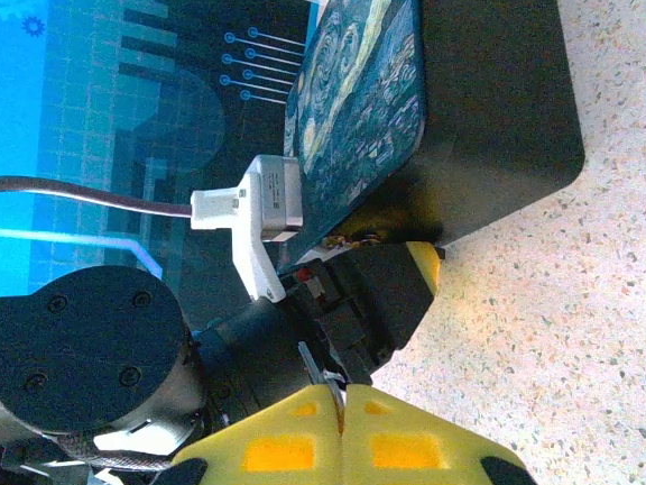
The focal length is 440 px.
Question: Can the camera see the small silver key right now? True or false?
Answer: False

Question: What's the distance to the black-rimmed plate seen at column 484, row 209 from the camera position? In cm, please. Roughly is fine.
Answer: I can't spot any black-rimmed plate.

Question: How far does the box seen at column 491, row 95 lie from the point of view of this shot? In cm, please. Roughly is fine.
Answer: 17 centimeters

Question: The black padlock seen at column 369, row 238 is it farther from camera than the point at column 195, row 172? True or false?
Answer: This image doesn't seem to have a black padlock in it.

